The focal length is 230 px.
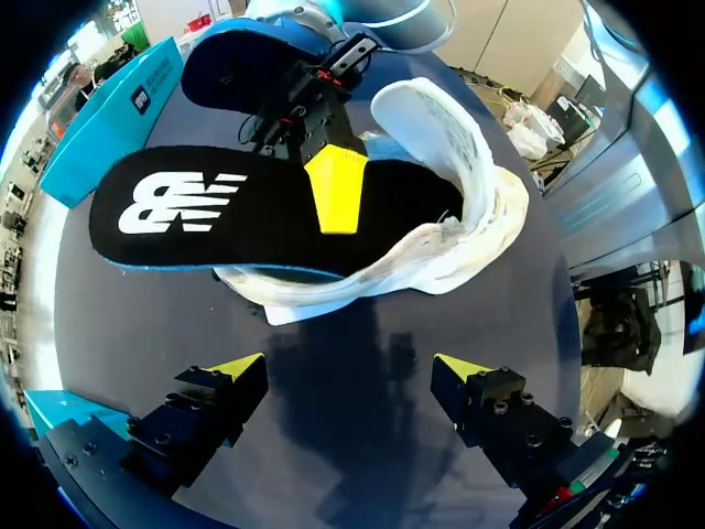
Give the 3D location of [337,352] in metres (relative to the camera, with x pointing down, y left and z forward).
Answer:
(0.072, 0.011, 0.196)

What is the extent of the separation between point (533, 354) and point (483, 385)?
0.22 meters

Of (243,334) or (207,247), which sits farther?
(243,334)

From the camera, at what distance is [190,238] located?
68mm

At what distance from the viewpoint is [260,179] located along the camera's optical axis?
0.286ft

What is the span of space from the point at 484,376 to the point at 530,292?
8.57 inches

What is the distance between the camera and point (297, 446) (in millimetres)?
170

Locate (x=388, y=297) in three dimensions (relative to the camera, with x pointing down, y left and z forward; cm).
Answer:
(2.5, -3.4, 21.0)

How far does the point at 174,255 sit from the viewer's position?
0.214 feet

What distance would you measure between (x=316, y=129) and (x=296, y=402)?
0.21 meters

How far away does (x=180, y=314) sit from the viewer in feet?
0.63

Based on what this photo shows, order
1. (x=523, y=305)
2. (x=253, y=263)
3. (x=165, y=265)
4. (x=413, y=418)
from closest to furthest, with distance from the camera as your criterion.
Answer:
(x=165, y=265)
(x=253, y=263)
(x=413, y=418)
(x=523, y=305)

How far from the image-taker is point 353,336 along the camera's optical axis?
0.20 m

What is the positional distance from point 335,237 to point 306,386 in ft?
0.47

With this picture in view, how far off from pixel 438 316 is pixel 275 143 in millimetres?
201

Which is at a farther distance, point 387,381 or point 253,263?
point 387,381

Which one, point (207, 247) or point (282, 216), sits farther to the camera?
point (282, 216)

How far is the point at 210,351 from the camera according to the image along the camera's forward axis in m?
0.19

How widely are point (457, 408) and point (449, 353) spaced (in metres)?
0.13

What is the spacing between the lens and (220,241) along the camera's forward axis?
0.08 m

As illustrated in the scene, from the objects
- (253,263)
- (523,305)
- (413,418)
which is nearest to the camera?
(253,263)

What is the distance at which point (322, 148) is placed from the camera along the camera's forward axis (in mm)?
95

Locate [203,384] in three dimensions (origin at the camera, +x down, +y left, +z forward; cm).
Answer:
(3.7, 4.8, 5.8)
